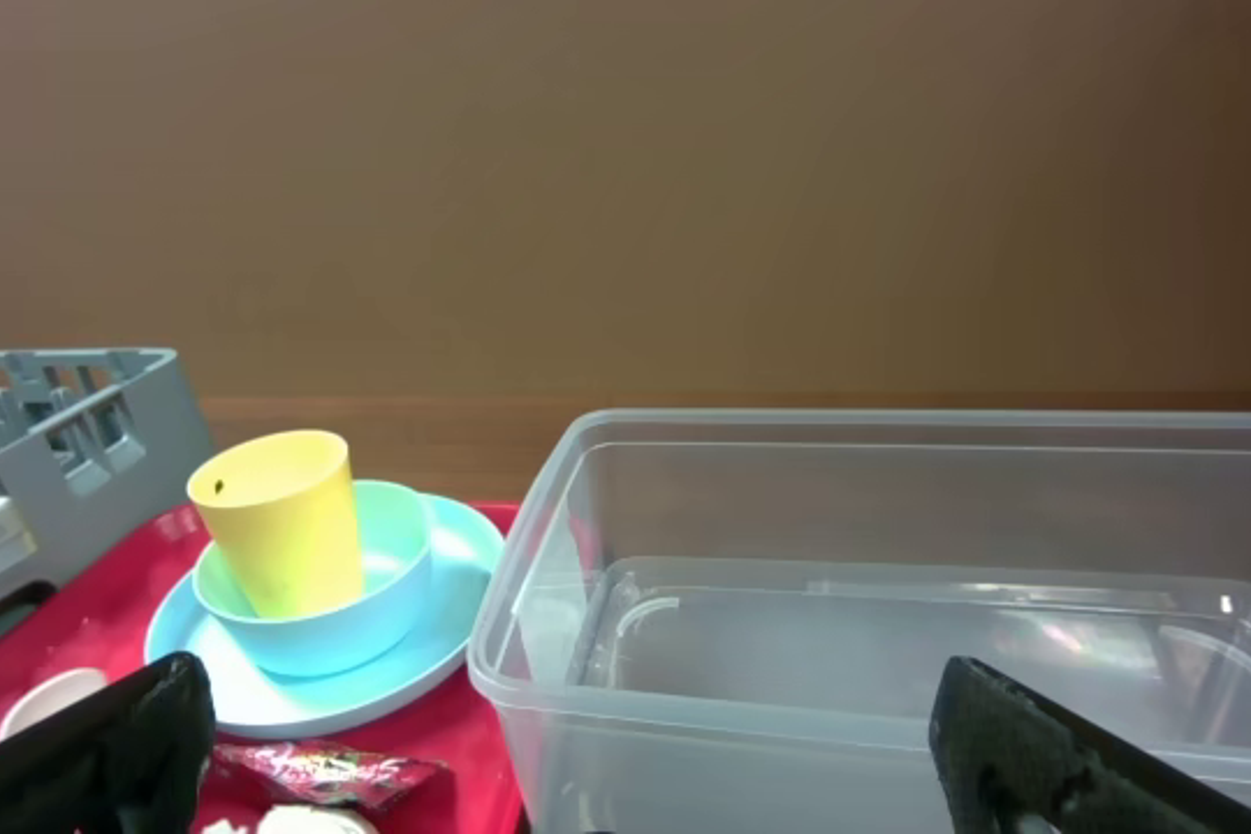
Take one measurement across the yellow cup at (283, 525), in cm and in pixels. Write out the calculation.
Physical size: about 6.3 cm
Edges: (211, 534), (354, 517)
Apparent size = sqrt((354 - 211)^2 + (534 - 517)^2) = 144 px
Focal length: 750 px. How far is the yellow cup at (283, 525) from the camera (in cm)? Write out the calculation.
Depth = focal length * physical size / apparent size = 750 * 6.3 / 144 = 32.8 cm
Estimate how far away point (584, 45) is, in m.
0.53
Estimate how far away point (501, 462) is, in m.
0.55
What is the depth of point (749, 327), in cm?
59.7
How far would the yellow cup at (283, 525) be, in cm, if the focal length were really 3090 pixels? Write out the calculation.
Depth = focal length * physical size / apparent size = 3090 * 6.3 / 144 = 135.2 cm
